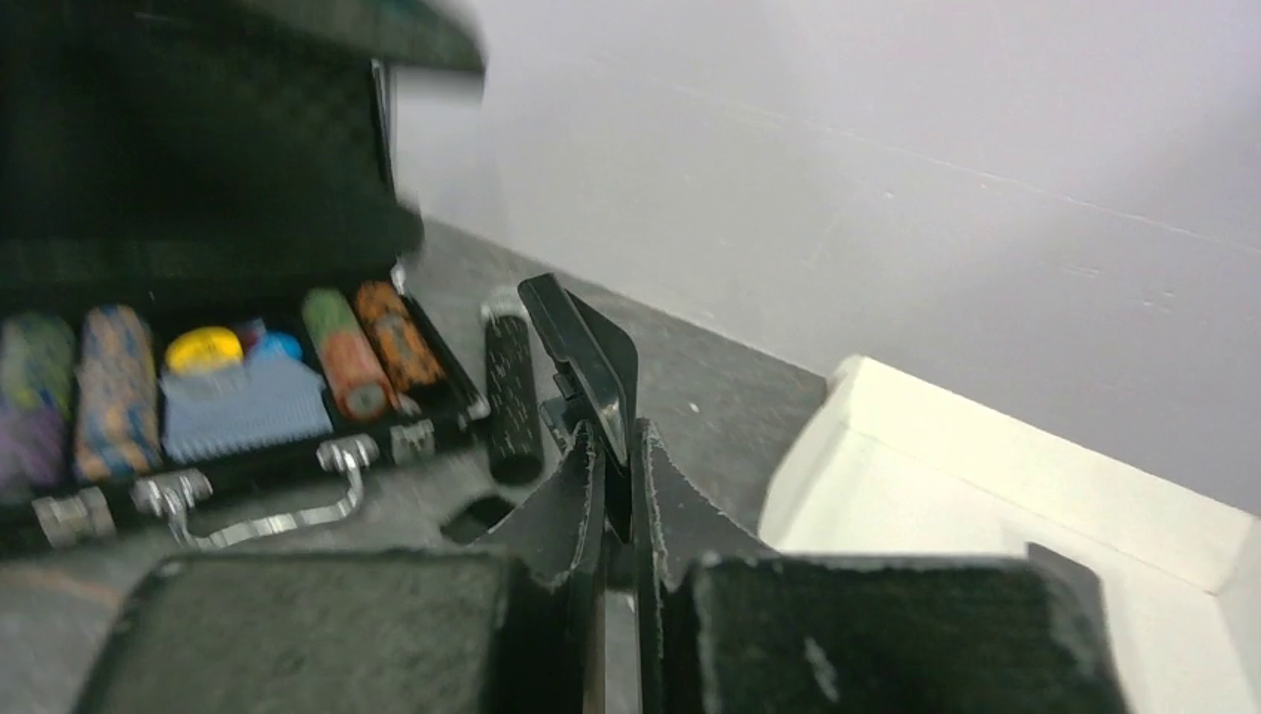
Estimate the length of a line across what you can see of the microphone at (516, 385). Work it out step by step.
Actual size ≈ 3.7 cm
Edge pixels: (486, 387), (534, 385)
Size in the image = √((534 − 486)² + (387 − 385)²) = 48 px
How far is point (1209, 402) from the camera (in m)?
0.528
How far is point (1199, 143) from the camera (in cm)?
47.1
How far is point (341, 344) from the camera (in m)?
0.485
